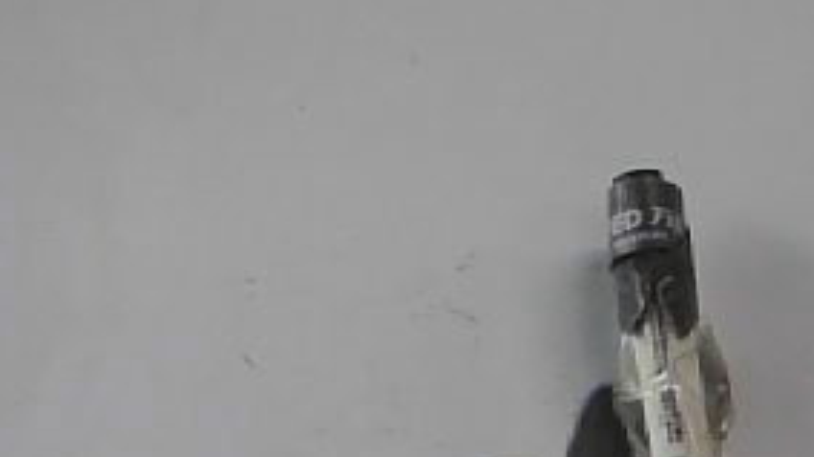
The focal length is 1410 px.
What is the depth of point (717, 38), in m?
0.393
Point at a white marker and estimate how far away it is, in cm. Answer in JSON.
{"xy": [662, 314], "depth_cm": 34.2}
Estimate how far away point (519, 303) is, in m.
0.373
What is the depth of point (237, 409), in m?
0.365
